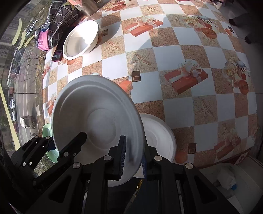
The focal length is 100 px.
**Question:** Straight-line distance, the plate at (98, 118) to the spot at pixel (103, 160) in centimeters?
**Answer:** 7.0

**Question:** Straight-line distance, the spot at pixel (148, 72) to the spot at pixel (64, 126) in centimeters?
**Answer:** 18.5

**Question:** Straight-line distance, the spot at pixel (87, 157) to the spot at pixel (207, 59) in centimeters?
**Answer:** 30.6

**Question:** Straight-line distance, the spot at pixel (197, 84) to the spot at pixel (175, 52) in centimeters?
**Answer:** 8.4

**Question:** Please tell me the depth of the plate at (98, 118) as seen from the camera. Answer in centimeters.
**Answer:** 13.1

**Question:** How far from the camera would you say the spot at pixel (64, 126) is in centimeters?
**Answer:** 12.1

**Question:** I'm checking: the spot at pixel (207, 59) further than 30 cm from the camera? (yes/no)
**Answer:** no

